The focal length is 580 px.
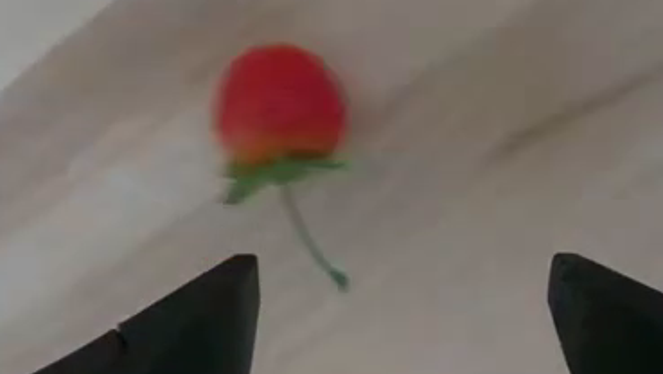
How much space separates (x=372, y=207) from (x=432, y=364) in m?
0.047

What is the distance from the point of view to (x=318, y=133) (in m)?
0.118

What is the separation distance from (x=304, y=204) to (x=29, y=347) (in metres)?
0.091

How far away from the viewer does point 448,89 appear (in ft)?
0.396

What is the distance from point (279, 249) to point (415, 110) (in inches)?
1.85

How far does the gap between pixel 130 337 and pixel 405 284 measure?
7.9 centimetres

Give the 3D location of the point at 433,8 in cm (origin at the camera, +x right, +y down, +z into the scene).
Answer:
(2.0, -3.6, 11.5)

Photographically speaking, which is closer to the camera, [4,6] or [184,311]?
[184,311]

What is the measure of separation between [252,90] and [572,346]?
7.6 cm

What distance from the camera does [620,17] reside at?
111 mm

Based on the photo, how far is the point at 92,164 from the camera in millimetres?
138

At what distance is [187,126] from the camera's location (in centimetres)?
13.1

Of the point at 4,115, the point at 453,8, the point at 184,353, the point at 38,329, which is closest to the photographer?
the point at 184,353

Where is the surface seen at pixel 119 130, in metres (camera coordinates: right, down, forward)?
(-0.048, -0.013, 0.133)

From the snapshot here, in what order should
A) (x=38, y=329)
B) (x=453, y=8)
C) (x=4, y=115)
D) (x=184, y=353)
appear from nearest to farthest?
(x=184, y=353) < (x=453, y=8) < (x=4, y=115) < (x=38, y=329)

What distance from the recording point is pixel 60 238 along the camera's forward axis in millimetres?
147

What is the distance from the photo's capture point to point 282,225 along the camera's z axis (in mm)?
138

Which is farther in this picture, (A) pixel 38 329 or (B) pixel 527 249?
(A) pixel 38 329

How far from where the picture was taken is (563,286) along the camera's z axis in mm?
100

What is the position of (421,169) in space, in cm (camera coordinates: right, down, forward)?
(2.0, -0.4, 12.9)

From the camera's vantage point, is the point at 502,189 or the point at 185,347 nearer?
the point at 185,347

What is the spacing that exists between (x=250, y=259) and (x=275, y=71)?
0.126 ft

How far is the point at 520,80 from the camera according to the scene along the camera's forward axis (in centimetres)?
11.8
